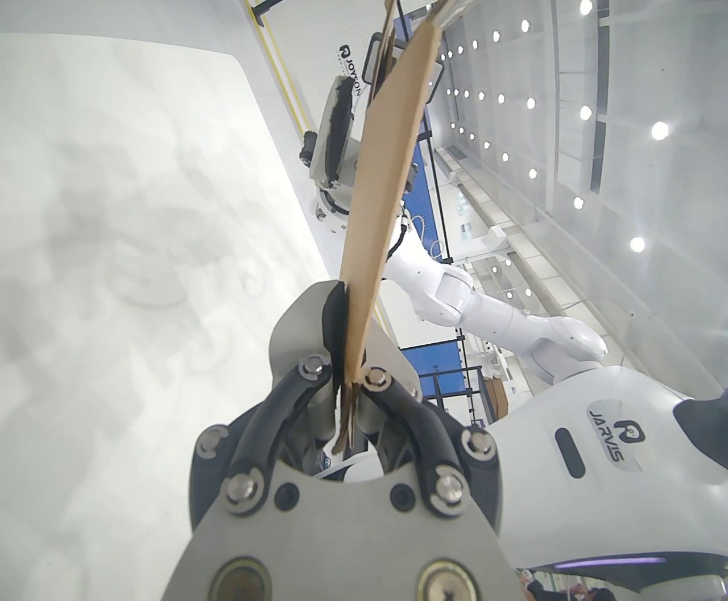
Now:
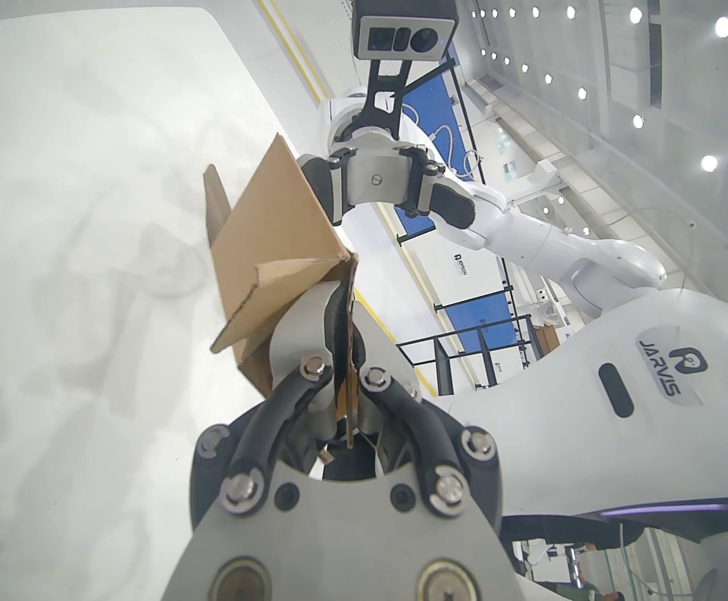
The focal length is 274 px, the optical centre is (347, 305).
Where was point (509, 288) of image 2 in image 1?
[462, 337]
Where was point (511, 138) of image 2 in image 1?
[469, 203]
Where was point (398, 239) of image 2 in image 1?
hidden
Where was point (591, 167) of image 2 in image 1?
[535, 236]
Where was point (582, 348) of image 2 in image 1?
[540, 412]
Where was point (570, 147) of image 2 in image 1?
[519, 217]
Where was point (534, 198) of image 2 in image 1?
[485, 258]
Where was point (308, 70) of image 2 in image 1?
[299, 113]
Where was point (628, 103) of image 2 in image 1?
[571, 186]
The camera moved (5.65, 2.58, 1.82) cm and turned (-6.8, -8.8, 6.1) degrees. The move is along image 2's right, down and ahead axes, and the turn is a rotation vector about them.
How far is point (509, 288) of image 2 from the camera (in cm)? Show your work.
Same point in image 1: (462, 337)
Lens distortion: small
Corrected for the turn = (462, 337) rotated by (6.8, 8.8, -6.1) degrees = (516, 290)
Disparity in x = 516 - 509 = 7 px, too small to triangulate
Depth ≈ 347.9 cm
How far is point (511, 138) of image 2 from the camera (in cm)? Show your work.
Same point in image 1: (469, 203)
Lens distortion: too large to triangulate
Depth ≈ 509.7 cm
